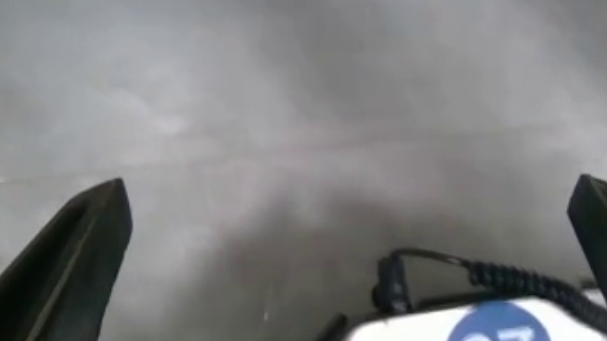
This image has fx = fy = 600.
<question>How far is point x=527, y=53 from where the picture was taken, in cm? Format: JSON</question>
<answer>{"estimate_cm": 79.0}</answer>
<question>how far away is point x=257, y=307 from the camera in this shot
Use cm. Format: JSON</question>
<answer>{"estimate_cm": 71.5}</answer>
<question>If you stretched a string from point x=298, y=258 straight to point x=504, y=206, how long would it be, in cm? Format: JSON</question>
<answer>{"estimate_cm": 27.3}</answer>
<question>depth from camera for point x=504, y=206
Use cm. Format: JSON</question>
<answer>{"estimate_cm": 75.9}</answer>
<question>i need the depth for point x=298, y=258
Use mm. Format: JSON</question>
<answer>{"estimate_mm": 727}</answer>
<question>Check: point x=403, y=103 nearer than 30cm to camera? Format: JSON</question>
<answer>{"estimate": false}</answer>
